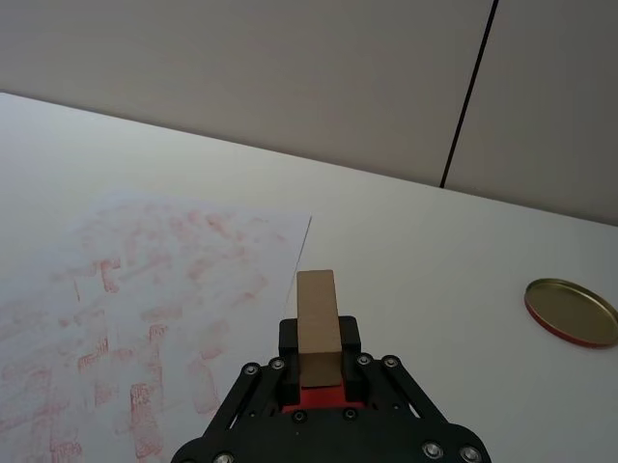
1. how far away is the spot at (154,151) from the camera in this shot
46.7 cm
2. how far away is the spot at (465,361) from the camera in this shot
24.6 cm
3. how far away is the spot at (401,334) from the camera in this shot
26.0 cm
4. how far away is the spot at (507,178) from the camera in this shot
44.8 cm
